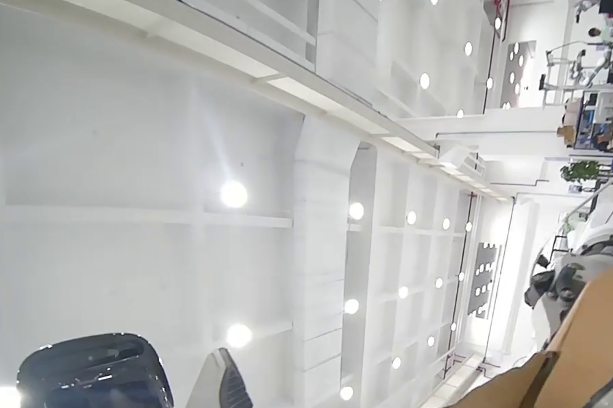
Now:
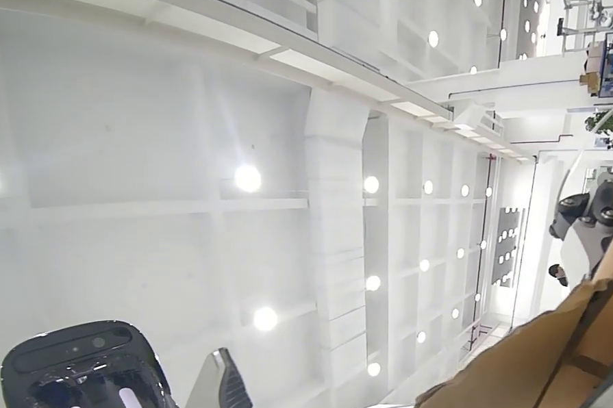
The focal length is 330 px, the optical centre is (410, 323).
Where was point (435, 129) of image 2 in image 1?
[421, 165]
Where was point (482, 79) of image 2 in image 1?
[468, 122]
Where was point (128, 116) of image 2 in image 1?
[119, 123]
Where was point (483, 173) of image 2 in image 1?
[464, 209]
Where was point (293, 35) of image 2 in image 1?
[291, 63]
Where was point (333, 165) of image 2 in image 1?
[321, 189]
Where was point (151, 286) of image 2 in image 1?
[122, 294]
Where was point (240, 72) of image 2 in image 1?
[236, 93]
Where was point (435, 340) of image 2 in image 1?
[410, 367]
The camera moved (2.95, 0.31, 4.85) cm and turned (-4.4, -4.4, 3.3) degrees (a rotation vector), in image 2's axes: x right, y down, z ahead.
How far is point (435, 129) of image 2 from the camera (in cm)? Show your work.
Same point in image 1: (421, 165)
Lens distortion: small
With the camera's turn undone = (421, 165) rotated by (4.4, 4.4, -3.3) degrees = (437, 131)
Parallax in x = 437 - 435 = 2 px, too small to triangulate
Depth by eye ≈ 509.7 cm
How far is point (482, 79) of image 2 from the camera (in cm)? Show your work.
Same point in image 1: (468, 122)
Lens distortion: too large to triangulate
Depth by eye ≈ 435.4 cm
